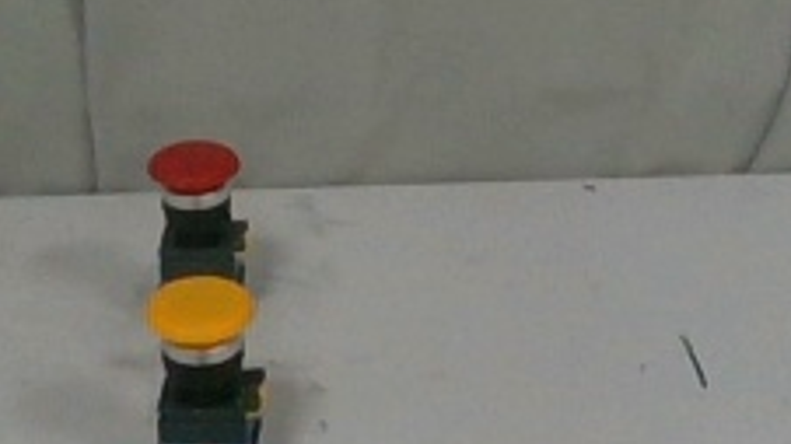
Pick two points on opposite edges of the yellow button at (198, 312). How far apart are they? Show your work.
Actual size ≈ 3.6 cm
Edge pixels: (148, 312), (253, 312)
Apparent size = 253 − 148 = 105 px
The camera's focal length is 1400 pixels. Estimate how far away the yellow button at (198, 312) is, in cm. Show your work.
Distance = focal length × actual size / apparent size = 1400 × 3.6 / 105 = 48.0 cm
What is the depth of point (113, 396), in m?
0.565
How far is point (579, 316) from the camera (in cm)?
60.5
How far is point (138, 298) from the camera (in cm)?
62.6
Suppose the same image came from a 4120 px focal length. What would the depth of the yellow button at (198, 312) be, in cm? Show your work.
Distance = focal length × actual size / apparent size = 4120 × 3.6 / 105 = 141.3 cm
